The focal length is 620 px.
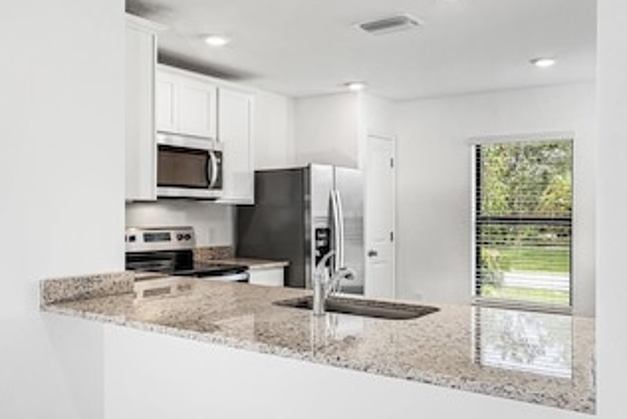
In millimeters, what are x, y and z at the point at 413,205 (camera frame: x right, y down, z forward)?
(983, -35, 6026)

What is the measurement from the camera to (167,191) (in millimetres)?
4018

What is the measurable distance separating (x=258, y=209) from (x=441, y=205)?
6.01 feet

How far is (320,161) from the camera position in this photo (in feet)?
18.4

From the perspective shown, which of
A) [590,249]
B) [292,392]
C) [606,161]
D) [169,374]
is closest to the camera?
[606,161]

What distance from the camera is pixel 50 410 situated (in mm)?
2637

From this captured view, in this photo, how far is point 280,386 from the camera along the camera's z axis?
2204mm

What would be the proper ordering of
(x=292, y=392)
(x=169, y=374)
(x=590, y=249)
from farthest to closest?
(x=590, y=249) → (x=169, y=374) → (x=292, y=392)

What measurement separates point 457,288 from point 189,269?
8.60 ft

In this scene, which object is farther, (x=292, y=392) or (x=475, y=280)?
(x=475, y=280)

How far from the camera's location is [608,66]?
1234mm

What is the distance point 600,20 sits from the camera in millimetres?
1241

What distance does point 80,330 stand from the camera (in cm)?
278

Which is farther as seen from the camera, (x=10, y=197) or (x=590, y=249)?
(x=590, y=249)

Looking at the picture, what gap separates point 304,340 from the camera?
1862 millimetres

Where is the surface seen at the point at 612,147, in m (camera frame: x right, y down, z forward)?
(0.60, -0.12, 1.24)

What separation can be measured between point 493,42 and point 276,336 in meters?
2.77

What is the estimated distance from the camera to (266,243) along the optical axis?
16.6ft

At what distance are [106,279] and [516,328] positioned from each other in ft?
5.98

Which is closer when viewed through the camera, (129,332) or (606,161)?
(606,161)

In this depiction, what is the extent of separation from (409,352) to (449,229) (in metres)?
4.23

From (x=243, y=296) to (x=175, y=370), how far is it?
43 cm

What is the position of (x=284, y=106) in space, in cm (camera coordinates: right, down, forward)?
(-27, -95, 570)
